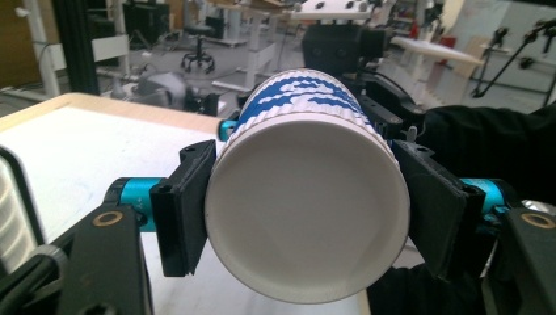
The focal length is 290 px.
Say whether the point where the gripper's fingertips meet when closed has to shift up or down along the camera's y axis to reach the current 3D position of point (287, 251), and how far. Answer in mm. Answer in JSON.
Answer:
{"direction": "down", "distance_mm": 20}

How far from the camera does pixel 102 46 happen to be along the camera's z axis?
7.052ft

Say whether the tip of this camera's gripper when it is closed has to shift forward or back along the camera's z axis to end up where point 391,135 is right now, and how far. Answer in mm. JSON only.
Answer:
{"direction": "forward", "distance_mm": 66}

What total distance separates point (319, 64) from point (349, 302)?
213 millimetres

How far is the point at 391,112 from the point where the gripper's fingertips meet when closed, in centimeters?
11.3

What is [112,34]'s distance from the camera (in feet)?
7.979

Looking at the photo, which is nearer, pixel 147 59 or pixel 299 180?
pixel 299 180

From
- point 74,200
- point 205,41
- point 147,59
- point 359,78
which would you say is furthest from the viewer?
point 205,41

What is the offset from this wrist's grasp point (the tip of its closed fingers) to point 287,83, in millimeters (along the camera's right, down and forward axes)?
(-6, -38, 2)

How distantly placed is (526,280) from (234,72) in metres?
3.470

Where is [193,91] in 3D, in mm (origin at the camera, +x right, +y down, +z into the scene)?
(-603, -471, 2024)

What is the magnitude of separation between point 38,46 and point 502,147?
233.7cm

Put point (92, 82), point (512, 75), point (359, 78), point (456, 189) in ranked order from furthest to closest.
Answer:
point (512, 75), point (92, 82), point (359, 78), point (456, 189)

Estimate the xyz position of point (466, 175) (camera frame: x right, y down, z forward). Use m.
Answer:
(0.227, 0.022, 0.341)

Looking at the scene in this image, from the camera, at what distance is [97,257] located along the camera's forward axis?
0.055 meters

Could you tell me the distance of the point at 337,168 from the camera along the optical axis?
7.8cm

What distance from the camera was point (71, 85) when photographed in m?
1.188

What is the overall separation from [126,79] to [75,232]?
2727 mm

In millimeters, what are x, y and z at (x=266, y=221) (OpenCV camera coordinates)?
(-3, 18, 82)

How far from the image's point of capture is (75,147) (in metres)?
0.411

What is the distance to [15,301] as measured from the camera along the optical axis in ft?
0.176

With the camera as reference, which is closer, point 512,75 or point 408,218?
point 408,218

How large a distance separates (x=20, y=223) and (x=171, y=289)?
0.122m

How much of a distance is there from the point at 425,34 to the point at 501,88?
59.09 inches

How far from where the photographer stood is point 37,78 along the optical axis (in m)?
2.169

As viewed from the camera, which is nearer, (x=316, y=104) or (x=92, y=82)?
(x=316, y=104)

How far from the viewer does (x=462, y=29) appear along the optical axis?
3909 mm
